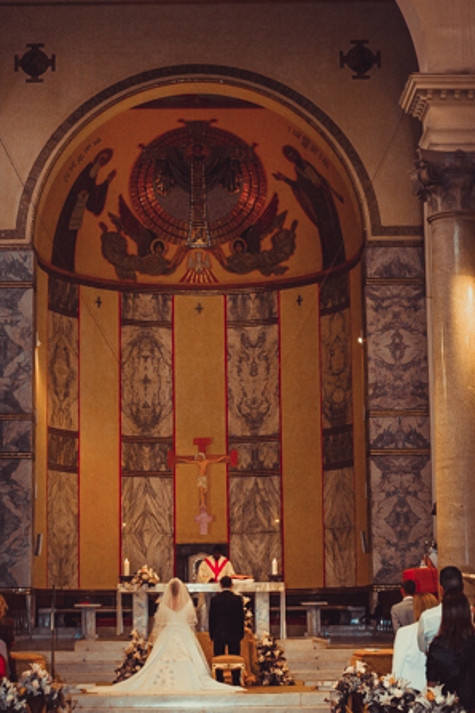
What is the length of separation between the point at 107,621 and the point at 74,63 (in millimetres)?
8949

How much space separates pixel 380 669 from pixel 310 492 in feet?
36.1

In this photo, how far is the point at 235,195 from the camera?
22.7 meters

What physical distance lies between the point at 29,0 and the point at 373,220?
6211mm

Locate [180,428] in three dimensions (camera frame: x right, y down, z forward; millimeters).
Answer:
(-996, 1261, 22702)

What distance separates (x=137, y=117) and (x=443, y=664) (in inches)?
675

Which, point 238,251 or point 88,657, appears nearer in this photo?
point 88,657

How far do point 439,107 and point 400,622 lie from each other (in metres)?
5.65

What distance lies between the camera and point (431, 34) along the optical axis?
14.0 meters

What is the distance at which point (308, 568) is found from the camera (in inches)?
844

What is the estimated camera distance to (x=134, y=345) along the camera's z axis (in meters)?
22.7

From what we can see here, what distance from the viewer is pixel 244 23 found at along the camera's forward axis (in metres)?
19.5

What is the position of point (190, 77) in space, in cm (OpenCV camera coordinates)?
(-71, -419, 1938)

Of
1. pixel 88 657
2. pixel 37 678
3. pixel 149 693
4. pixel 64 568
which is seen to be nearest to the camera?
pixel 37 678

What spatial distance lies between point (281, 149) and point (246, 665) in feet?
33.7

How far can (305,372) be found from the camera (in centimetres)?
2228

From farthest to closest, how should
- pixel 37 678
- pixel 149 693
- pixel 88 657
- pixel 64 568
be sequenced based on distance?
pixel 64 568
pixel 88 657
pixel 149 693
pixel 37 678

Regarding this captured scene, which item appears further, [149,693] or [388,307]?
[388,307]

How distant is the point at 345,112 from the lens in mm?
19332

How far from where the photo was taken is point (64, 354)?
21.4 metres

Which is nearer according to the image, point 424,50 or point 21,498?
point 424,50

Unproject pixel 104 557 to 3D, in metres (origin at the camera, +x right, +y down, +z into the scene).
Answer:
(-2.22, 3.35, 21.53)

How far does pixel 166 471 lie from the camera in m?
22.4
